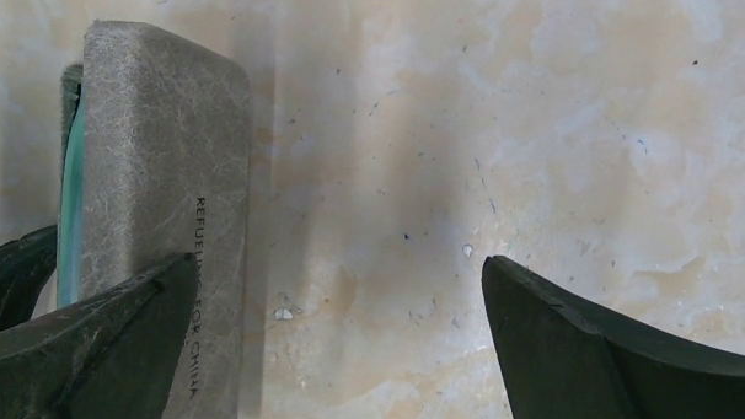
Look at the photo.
The gripper's remaining advance to be level with the grey case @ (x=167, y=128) is 0.026 m.
The arm's lateral step to align the jaws with the grey case is 0.050 m left.
